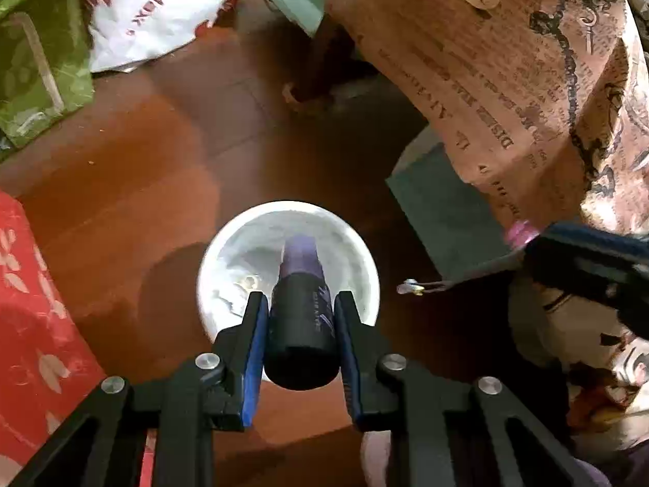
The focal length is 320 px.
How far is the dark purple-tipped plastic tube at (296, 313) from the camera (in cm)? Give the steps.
True size ≈ 2.2 cm
Opposite edges: (269, 317), (332, 308)
Size in the image = √((332 - 269)² + (317 - 308)²) = 64 px
Distance = focal length × true size / size in the image = 320 × 2.2 / 64 = 11.0 cm
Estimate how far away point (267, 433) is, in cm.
41.6
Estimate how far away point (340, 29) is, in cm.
38.4
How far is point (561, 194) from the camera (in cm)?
21.0
